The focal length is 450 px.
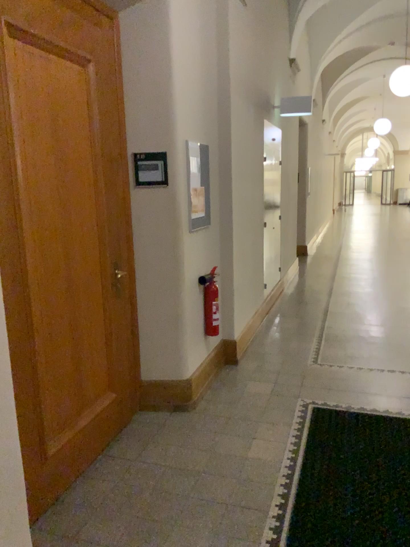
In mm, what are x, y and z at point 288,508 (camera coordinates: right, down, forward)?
(396, 1133, 2125)

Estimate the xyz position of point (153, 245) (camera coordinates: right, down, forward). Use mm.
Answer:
(-329, -142, 2957)

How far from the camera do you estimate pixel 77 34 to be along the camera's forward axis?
91.8 inches

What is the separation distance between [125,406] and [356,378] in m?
1.79

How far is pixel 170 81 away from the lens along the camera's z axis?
9.11ft

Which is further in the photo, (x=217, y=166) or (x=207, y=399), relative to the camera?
(x=217, y=166)

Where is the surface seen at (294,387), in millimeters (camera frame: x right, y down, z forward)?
(682, 898, 3404)

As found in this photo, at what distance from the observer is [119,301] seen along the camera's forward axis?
280cm

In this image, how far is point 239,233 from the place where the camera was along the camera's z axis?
13.0 feet

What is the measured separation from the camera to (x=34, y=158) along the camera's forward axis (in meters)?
2.01

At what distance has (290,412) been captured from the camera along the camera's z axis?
3.02m

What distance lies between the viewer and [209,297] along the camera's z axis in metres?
3.38

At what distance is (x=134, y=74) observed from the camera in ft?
8.97

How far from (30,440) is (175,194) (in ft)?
5.33

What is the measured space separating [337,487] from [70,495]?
1.34 metres

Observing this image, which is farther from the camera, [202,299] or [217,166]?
[217,166]

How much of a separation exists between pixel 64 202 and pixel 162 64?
1.15 metres

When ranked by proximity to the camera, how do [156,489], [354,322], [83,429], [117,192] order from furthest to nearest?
[354,322], [117,192], [83,429], [156,489]

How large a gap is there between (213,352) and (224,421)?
2.34 ft

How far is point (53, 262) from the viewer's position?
2180 millimetres

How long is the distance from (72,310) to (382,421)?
202cm

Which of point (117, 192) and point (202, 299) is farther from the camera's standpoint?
point (202, 299)

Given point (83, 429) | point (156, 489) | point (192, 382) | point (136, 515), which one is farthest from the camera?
point (192, 382)
